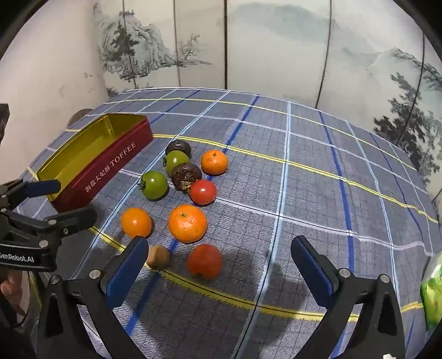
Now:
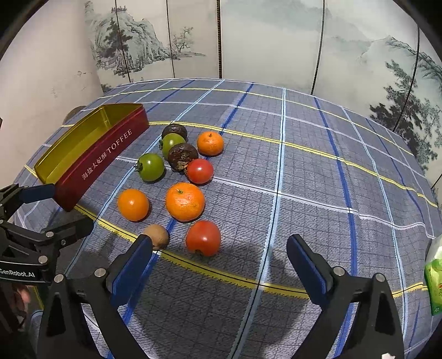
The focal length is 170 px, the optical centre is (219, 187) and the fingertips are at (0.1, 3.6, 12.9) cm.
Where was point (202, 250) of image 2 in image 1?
[203, 272]
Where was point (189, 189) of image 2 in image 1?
[192, 212]
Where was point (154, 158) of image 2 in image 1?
[158, 176]
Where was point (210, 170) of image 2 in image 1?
[213, 191]
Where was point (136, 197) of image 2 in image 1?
[139, 215]
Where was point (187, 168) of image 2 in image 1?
[191, 188]
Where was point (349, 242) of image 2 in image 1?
[347, 264]
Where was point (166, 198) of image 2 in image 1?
[169, 218]
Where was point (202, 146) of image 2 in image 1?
[205, 165]
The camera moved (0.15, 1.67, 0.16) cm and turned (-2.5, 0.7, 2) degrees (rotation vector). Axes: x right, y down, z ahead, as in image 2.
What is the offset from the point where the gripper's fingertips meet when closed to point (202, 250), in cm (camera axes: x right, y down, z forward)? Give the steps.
In image 1: (203, 272)
Lens distortion: too large to triangulate
Depth by eye ≈ 13.6 cm
Right of the camera ≈ -1.4 cm
Down from the camera ≈ 5.3 cm
From the fingertips = (right, down, depth) − fingertips = (-1.4, 5.3, 13.6) − (0.1, 3.6, 12.9) = (-1.5, 1.7, 0.7) cm
Between the fingers? maybe
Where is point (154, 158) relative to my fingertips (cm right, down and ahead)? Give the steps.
In image 1: (158, 176)
Lens distortion: too large to triangulate
Depth by eye ≈ 19.7 cm
Right of the camera ≈ -8.0 cm
Down from the camera ≈ -3.6 cm
From the fingertips = (right, down, depth) − fingertips = (-8.0, -3.6, 19.7) − (0.1, 3.6, 12.9) = (-8.1, -7.2, 6.8) cm
Between the fingers? no
